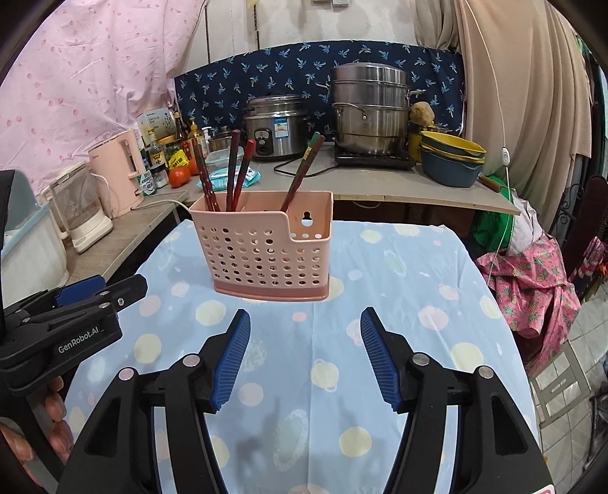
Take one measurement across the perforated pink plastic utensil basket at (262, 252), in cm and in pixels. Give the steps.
True size ~ 15.9 cm
Edges: (261, 191), (261, 299)
Size in pixels = 299 - 191 = 108 px
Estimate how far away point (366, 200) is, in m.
0.579
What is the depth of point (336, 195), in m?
0.585
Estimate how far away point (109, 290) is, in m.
0.116
